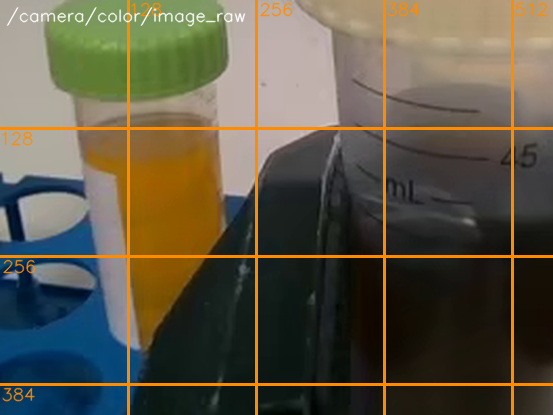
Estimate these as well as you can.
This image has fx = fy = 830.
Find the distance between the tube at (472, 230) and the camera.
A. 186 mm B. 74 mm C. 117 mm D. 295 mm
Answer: B
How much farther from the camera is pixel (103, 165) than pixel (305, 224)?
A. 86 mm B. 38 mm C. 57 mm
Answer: A
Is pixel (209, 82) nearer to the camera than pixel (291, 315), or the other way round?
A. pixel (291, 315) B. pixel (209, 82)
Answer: A
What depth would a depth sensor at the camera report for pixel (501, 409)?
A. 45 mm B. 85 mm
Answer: B
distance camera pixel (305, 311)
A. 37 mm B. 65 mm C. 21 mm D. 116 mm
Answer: B
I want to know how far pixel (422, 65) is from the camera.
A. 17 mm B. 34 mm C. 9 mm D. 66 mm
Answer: D
